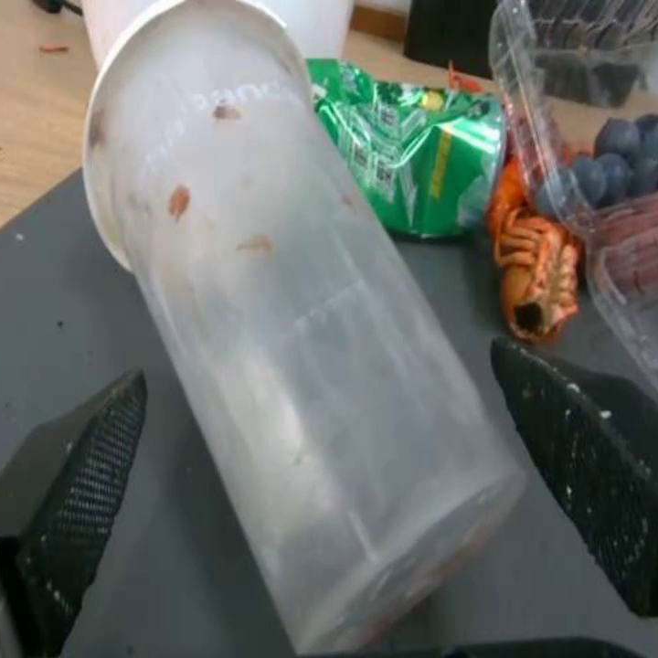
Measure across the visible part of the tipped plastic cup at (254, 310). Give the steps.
True size: about 6.4 cm
Edges: (166, 347), (398, 252)
Apparent size = sqrt((398 - 166)^2 + (347 - 252)^2) = 251 px
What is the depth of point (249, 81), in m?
0.130
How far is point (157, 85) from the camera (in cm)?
13.3
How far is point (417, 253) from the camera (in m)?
0.232
